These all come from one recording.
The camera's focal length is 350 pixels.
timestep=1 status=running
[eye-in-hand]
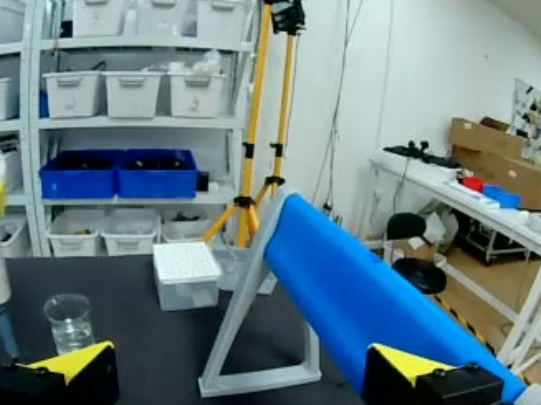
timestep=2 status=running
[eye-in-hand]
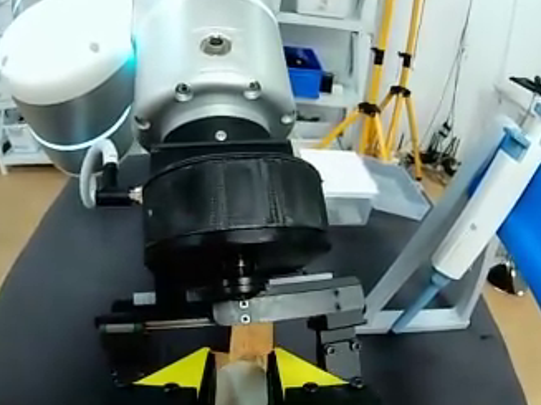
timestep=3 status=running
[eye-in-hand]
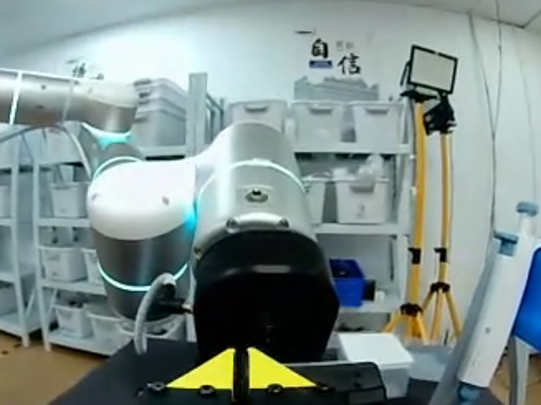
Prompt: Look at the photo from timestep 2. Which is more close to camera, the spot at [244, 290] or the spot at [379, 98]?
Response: the spot at [244, 290]

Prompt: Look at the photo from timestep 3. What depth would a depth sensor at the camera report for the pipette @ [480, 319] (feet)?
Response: approx. 0.7 feet

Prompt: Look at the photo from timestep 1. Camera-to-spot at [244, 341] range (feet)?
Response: approx. 1.6 feet

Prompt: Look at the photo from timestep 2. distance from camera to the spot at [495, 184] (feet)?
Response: approx. 0.7 feet

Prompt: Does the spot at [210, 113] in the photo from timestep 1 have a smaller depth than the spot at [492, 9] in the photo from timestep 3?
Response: yes

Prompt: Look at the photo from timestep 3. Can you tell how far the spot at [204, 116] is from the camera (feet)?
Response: approx. 6.1 feet

